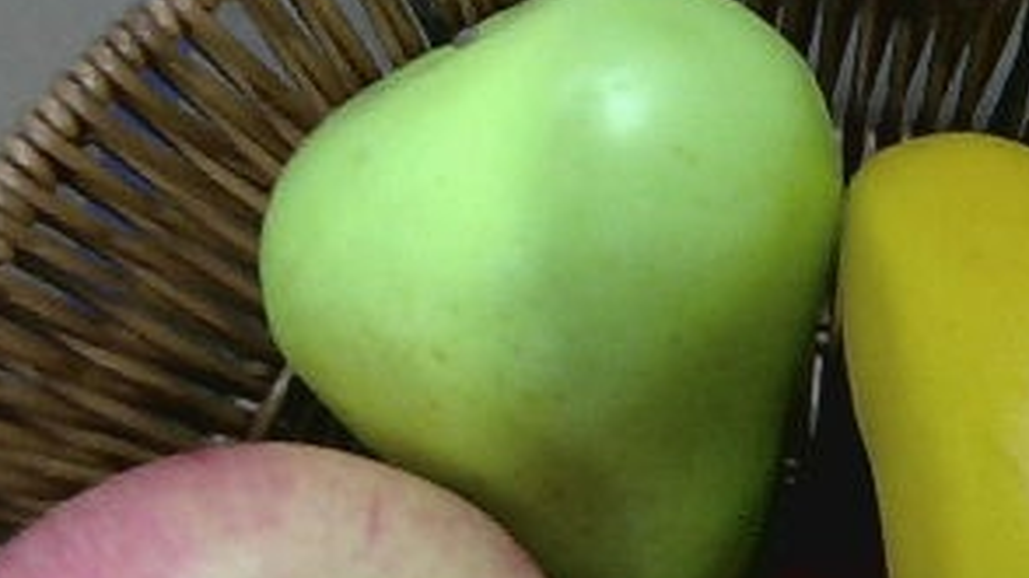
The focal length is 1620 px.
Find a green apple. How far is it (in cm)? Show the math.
Location: (547, 253)
Opposite edges: (432, 475), (778, 34)
Apparent size = sqrt((778 - 432)^2 + (475 - 34)^2) = 561 px
Actual size ≈ 6.8 cm
Distance from the camera = focal length * actual size / apparent size = 1620 * 6.8 / 561 = 19.6 cm
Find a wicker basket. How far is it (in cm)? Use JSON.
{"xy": [71, 334], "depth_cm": 22.3}
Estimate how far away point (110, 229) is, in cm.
22.4
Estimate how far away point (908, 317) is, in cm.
15.3
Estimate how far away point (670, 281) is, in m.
0.184
